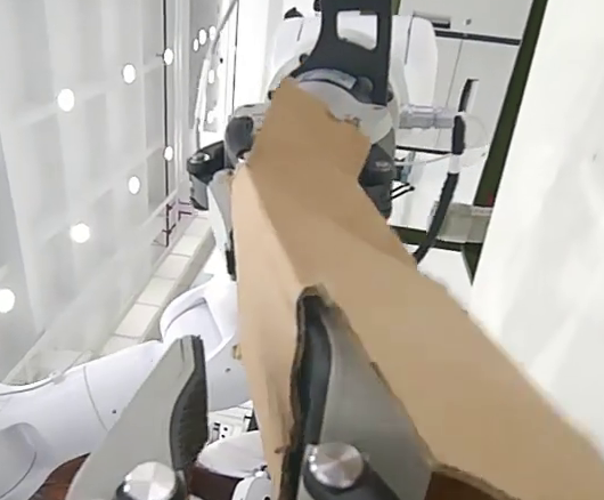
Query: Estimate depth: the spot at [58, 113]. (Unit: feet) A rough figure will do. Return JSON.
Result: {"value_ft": 17}
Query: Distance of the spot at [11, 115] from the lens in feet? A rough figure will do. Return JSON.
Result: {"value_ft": 15}
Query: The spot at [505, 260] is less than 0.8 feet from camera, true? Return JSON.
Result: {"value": false}
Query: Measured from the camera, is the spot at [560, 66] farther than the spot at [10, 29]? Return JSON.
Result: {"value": false}
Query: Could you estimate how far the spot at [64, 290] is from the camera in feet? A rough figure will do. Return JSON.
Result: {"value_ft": 19}
